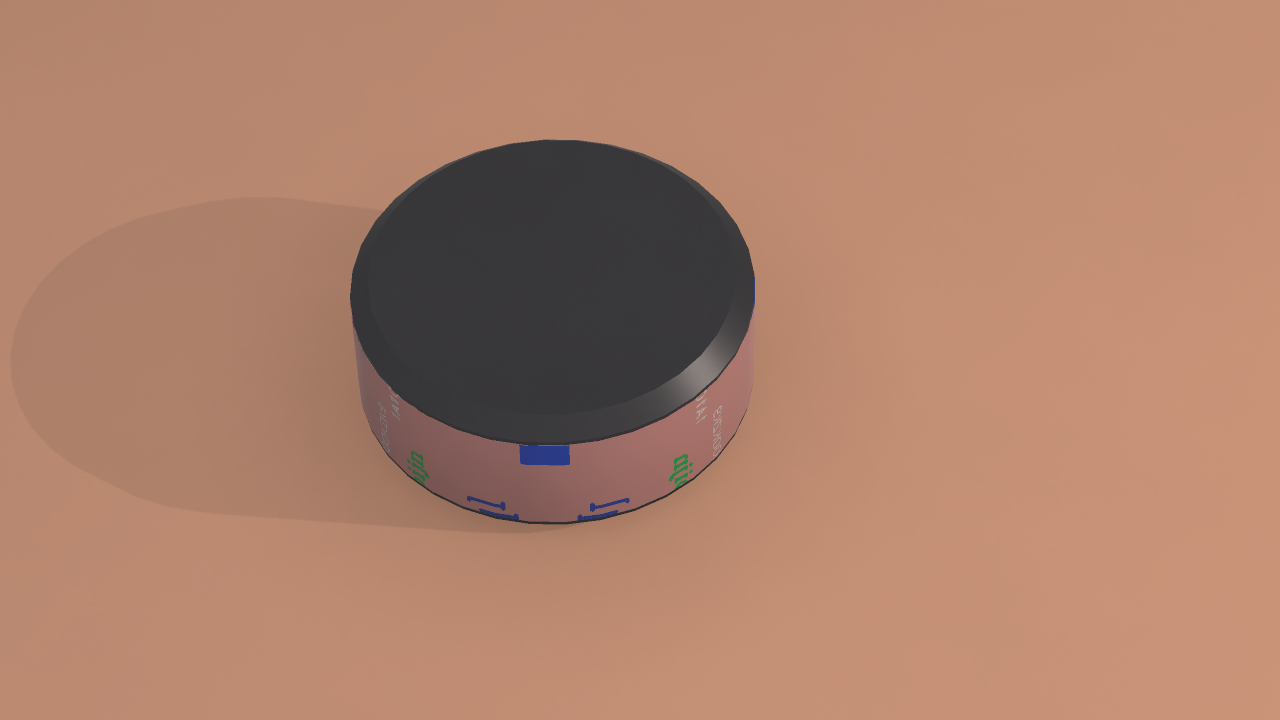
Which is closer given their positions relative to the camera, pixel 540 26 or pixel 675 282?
pixel 675 282

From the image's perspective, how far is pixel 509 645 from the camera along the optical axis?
0.759m

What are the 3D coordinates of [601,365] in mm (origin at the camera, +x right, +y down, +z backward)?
(-8, 1, -761)

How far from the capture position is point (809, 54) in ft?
2.849

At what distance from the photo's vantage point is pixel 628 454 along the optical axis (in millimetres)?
761

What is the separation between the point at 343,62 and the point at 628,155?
0.099 meters

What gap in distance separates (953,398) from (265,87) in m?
0.181

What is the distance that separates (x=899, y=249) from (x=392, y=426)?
0.418 feet

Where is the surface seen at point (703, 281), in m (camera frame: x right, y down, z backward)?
(0.013, -0.016, -0.776)

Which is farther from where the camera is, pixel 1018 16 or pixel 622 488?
pixel 1018 16

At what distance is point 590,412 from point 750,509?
4.8cm

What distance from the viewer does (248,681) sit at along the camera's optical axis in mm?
754

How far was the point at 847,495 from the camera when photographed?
0.783 metres

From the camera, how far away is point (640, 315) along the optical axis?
77.0 cm

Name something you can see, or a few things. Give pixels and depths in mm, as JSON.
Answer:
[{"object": "can", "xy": [554, 331], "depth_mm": 768}]

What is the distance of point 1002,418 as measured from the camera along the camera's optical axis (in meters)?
0.796

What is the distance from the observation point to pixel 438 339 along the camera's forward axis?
0.767 metres
